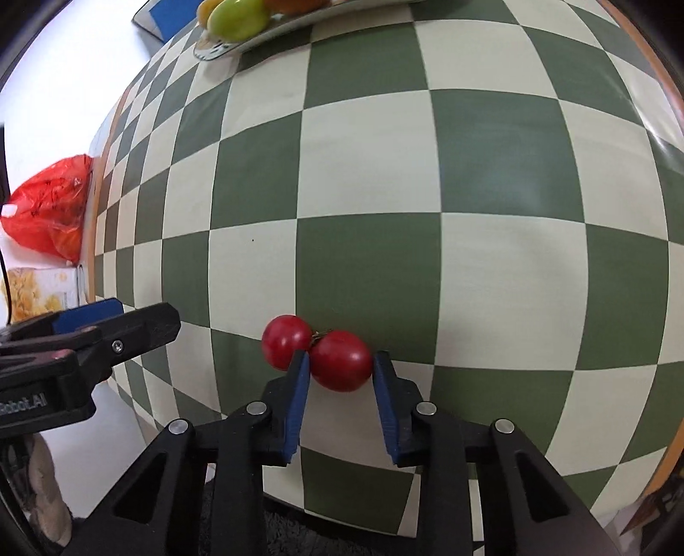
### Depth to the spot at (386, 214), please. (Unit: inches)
4.9 in

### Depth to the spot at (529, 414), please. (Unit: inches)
3.9 in

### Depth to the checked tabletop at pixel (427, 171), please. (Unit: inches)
4.5 in

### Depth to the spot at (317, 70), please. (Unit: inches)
5.3 in

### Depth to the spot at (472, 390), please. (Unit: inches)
4.5 in

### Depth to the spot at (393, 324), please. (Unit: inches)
5.0 in

